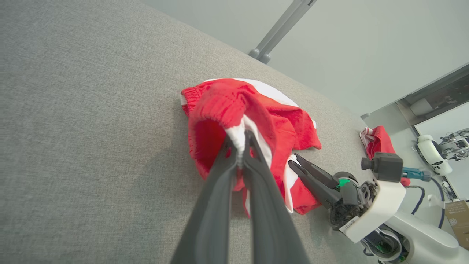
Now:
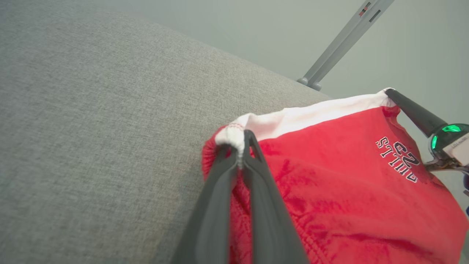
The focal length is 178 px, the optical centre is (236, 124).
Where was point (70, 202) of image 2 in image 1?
[116, 111]
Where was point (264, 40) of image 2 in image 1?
[222, 11]
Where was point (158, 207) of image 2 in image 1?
[159, 116]
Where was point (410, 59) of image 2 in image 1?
[337, 38]
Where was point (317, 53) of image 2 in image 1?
[266, 28]
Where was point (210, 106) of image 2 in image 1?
[181, 67]
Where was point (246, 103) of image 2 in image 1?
[203, 67]
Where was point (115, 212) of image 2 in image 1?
[139, 116]
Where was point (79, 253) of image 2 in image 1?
[126, 130]
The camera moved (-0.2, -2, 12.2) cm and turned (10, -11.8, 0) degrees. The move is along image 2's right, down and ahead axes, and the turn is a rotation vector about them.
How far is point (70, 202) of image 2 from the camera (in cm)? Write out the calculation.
Match in image 1: (116, 111)
Lens distortion: too large to triangulate
Depth by eye: about 8.6 cm
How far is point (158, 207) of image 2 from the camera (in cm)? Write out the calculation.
Match in image 1: (159, 116)
Lens distortion: small
Corrected for the turn = (159, 116) rotated by (-10, 11.8, 0) degrees = (199, 147)
Disparity in y = 147 - 207 = -60 px
Pixels from centre = 147 - 124 = 23 px
Depth = (focal length * move down - pixels from centre * move ahead) / disparity = (178 * (-2) - 23 * 12.2) / (-60) = (-356 - 280.6) / (-60) = -636.6 / (-60) = 10.6 cm
